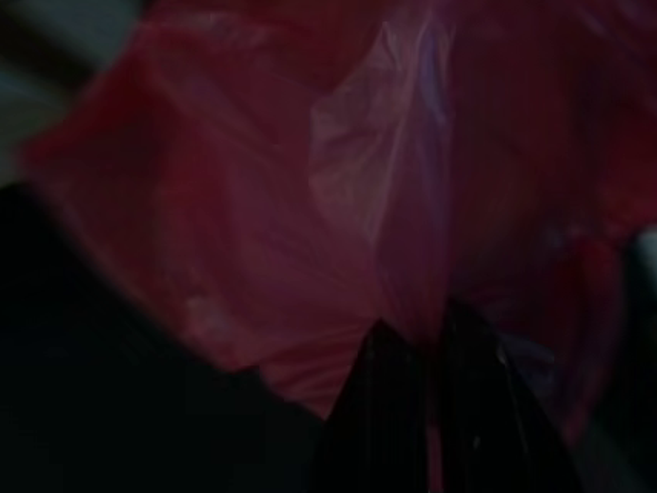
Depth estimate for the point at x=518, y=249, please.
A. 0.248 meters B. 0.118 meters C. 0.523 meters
B
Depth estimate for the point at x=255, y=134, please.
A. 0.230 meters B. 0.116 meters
B
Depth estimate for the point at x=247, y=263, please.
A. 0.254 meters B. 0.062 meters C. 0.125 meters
C
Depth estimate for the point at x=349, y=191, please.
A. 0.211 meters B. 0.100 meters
B
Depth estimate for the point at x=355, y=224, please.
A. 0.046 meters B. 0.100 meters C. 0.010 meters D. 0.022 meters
B
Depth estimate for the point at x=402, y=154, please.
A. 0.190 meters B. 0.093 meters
B
